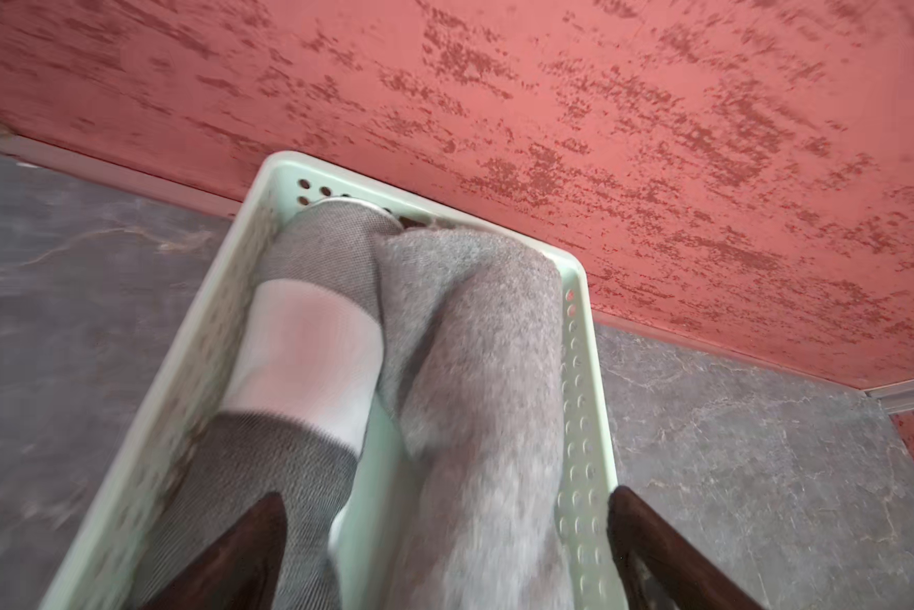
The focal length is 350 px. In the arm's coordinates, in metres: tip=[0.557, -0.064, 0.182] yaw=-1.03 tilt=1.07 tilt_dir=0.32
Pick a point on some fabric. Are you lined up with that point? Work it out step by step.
Fabric: pixel (469, 385)
Where the gripper would land, going straight down: (352, 525)
Offset right in the picture ≈ 0.042 m
Offset up in the picture ≈ 0.061 m
Picture right, in the arm's axes = (cos(yaw), sin(yaw)) = (cos(-1.03), sin(-1.03)) = (0.515, -0.857)
Picture up, in the arm's axes = (-sin(yaw), cos(yaw)) = (0.857, 0.515)
Move = offset right × picture right + offset up × picture up = 0.042 × (0.515, -0.857) + 0.061 × (0.857, 0.515) = (0.074, -0.005) m
Target = tip + move = (0.557, -0.064) + (0.074, -0.005) = (0.631, -0.069) m
Length of the move = √(0.074² + (-0.005)²) = 0.074 m
Lined up (within 0.02 m)? 0.074 ≥ 0.02, so no
